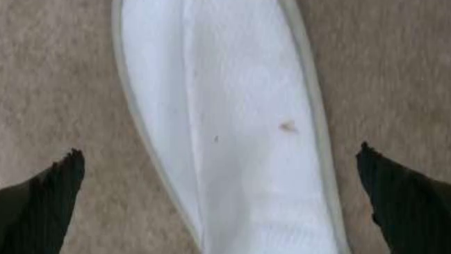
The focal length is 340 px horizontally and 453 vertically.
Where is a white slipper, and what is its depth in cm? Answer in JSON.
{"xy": [211, 46], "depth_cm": 16.0}
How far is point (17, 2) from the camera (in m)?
0.232
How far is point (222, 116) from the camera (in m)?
0.166
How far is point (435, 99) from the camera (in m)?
0.166
